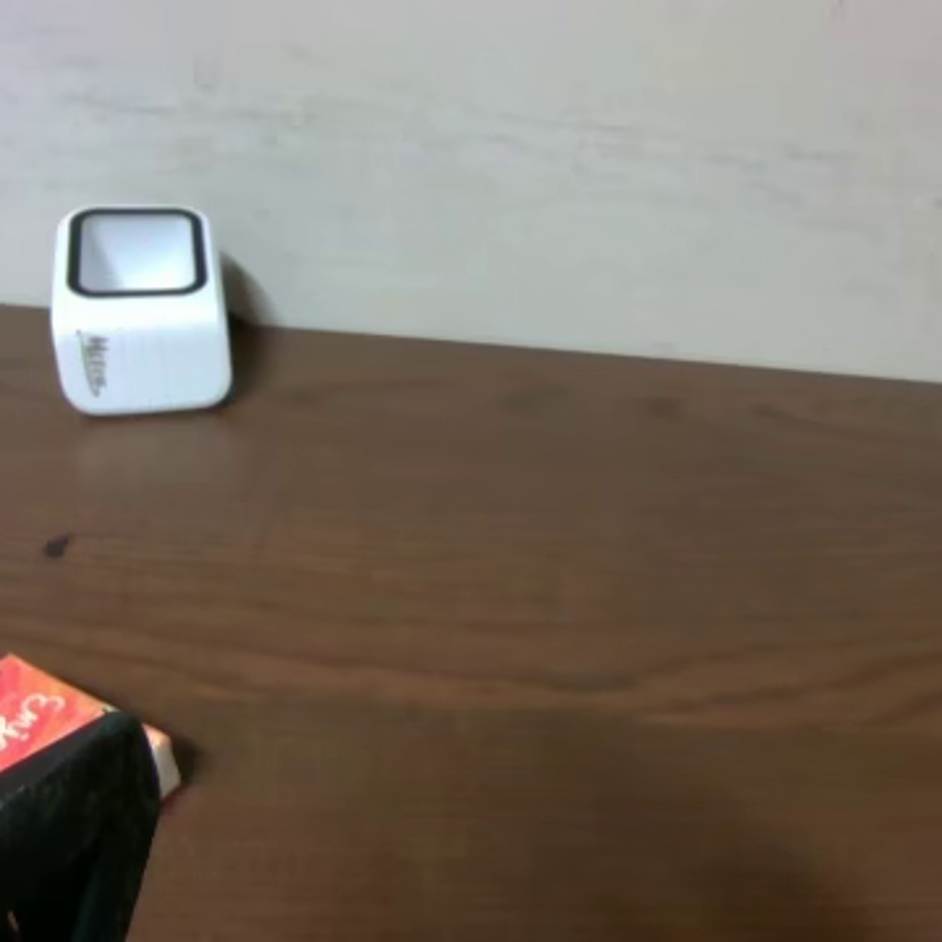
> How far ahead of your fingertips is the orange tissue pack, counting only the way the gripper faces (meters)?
0.134 metres from the fingertips.
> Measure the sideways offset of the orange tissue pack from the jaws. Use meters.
For the orange tissue pack: 0.171 metres to the left.
